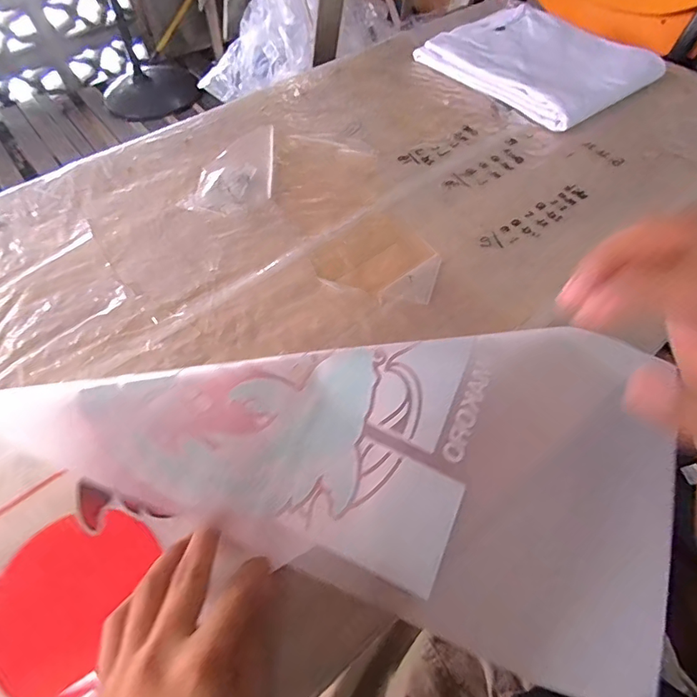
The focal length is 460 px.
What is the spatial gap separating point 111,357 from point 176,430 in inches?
5.09

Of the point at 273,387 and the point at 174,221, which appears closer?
the point at 273,387

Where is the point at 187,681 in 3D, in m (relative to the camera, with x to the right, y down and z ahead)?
(-0.072, 0.148, 0.212)

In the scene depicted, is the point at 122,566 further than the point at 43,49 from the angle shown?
No

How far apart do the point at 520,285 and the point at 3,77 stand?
97.53 inches

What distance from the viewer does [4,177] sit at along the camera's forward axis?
1732 millimetres

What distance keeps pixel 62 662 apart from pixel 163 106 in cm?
204.7

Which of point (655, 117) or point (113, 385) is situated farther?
point (655, 117)

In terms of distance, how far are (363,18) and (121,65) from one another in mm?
1501

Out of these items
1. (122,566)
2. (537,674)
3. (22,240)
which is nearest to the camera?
(537,674)

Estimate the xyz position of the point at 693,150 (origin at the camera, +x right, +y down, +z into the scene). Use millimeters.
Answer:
(391, -226, 514)

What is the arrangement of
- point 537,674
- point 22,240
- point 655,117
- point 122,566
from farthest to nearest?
point 655,117 → point 22,240 → point 122,566 → point 537,674

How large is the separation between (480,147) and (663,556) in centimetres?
44.7

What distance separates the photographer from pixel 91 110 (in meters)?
1.954

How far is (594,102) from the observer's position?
55.3 centimetres

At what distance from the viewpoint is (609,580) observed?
0.929 ft

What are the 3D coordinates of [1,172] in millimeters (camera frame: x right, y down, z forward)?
(-1352, -691, 1758)

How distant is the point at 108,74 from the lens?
2.123 metres

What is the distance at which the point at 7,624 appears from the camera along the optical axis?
286mm

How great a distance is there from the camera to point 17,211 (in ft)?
1.548

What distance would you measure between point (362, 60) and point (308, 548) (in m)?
0.646

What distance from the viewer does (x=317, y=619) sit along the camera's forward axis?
1.001 feet

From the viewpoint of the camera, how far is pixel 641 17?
1005 mm
